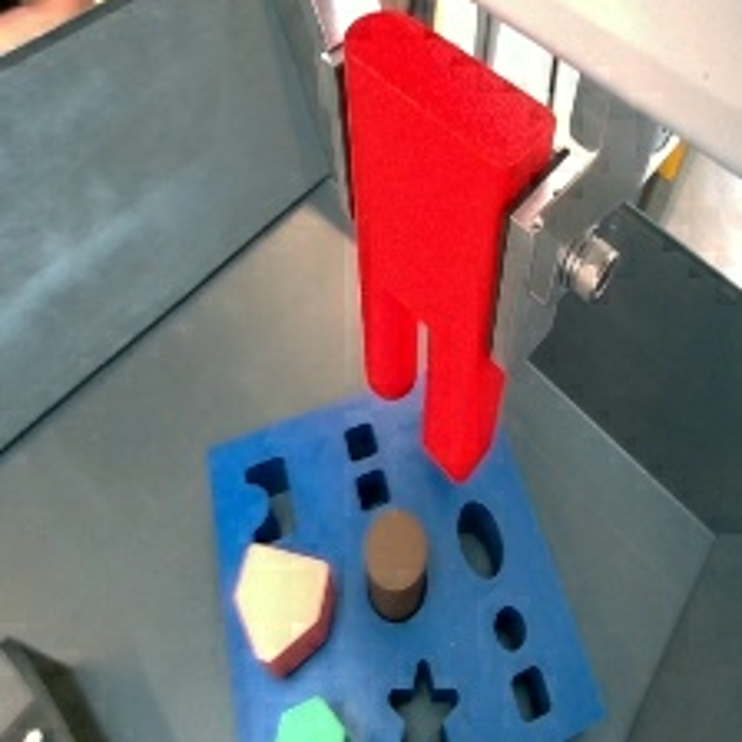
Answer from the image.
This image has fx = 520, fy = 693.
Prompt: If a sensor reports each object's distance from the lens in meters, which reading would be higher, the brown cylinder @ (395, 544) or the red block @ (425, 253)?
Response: the brown cylinder

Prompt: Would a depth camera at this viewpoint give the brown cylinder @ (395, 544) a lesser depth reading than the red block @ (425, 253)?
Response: no

